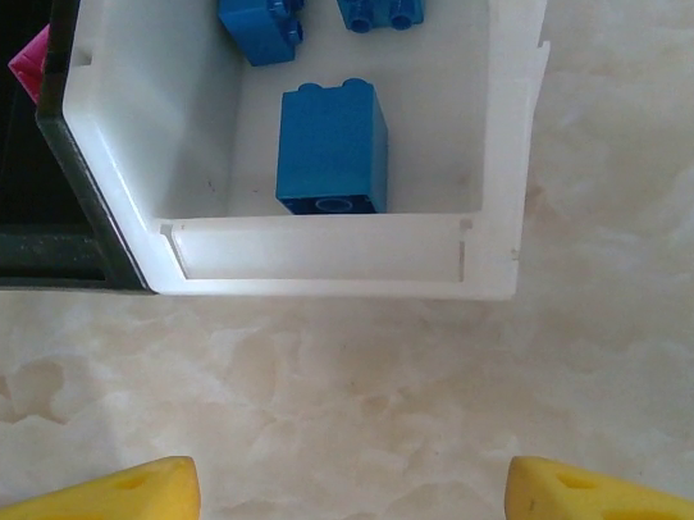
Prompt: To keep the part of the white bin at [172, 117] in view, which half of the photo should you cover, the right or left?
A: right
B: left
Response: A

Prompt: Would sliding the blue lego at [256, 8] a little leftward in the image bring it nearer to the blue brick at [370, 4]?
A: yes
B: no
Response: B

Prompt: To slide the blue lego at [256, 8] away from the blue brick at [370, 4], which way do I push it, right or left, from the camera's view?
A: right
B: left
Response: B

